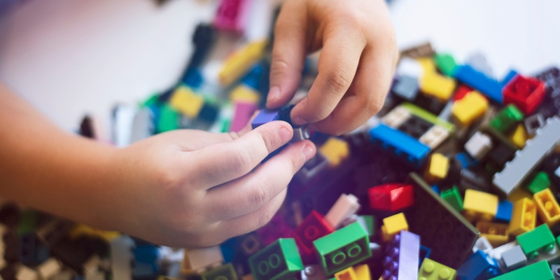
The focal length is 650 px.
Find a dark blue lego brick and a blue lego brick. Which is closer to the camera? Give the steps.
Dark blue lego brick: pixel (482, 81), depth ≈ 32.1 cm
Blue lego brick: pixel (400, 143), depth ≈ 29.2 cm
Comparison: 29.2 < 32.1
Closer to the camera: blue lego brick
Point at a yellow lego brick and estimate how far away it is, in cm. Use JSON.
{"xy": [241, 61], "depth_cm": 35.9}
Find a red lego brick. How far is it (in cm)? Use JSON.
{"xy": [311, 232], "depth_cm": 28.4}
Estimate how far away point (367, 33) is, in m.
0.281
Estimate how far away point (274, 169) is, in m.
0.258
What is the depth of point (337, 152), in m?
0.303
